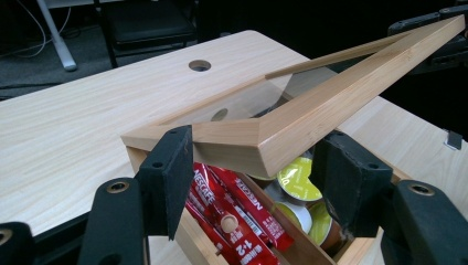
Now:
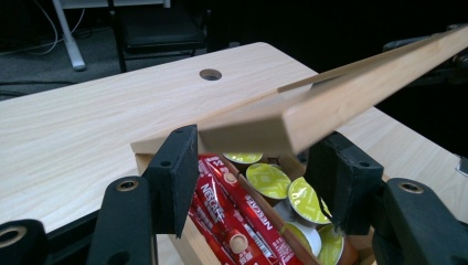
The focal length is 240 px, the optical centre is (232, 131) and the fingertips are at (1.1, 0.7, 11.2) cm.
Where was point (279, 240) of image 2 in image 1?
[269, 218]
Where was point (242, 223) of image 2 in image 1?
[232, 205]
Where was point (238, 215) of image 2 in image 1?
[229, 197]
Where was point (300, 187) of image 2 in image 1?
[290, 168]
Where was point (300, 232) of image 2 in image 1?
[290, 211]
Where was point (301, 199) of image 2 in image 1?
[290, 179]
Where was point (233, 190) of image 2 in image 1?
[223, 174]
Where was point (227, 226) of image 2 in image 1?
[218, 209]
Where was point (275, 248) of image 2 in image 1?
[265, 227]
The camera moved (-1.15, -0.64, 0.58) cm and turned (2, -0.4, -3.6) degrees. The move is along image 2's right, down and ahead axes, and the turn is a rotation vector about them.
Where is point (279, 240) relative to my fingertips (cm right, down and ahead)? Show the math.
Same point in image 1: (269, 218)
Lens distortion: small
Without the rotation = (269, 218) rotated by (-2, 0.4, 3.6) degrees = (265, 230)
Shift in x = 265 − 279 = -14 px
Pixels from centre = 265 − 232 = 33 px
Depth = (focal length × move right − pixels from centre × move ahead) / shift = (240 × (-1.15) − 33 × 0.58) / (-14) = (-276 − 19.14) / (-14) = -295.14 / (-14) = 21.1 cm
Right of the camera = (x − centre x) × depth / focal length = (279 − 232) × 21.1 / 240 = 4.1 cm
Down from the camera = (y − centre y) × depth / focal length = (240 − 131) × 21.1 / 240 = 9.6 cm
Offset = (right, down, depth) − fingertips = (4.1, 9.6, 21.1) − (1.1, 0.7, 11.2) = (3.0, 8.9, 9.9) cm
If I closed now, would that point be between the fingertips? no
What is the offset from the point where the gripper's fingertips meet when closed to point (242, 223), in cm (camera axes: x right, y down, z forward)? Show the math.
Same point in image 1: (232, 205)
Lens distortion: small
Without the rotation = (232, 205) rotated by (-2, 0.4, 3.6) degrees = (229, 214)
Shift in x = 229 − 242 = -13 px
Pixels from centre = 229 − 232 = -3 px
Depth = (focal length × move right − pixels from centre × move ahead) / shift = (240 × (-1.15) − (-3) × 0.58) / (-13) = (-276 − (-1.74)) / (-13) = -274.26 / (-13) = 21.1 cm
Right of the camera = (x − centre x) × depth / focal length = (242 − 232) × 21.1 / 240 = 0.9 cm
Down from the camera = (y − centre y) × depth / focal length = (223 − 131) × 21.1 / 240 = 8.1 cm
Offset = (right, down, depth) − fingertips = (0.9, 8.1, 21.1) − (1.1, 0.7, 11.2) = (-0.2, 7.4, 9.9) cm
If I closed now, would that point be between the fingertips? no
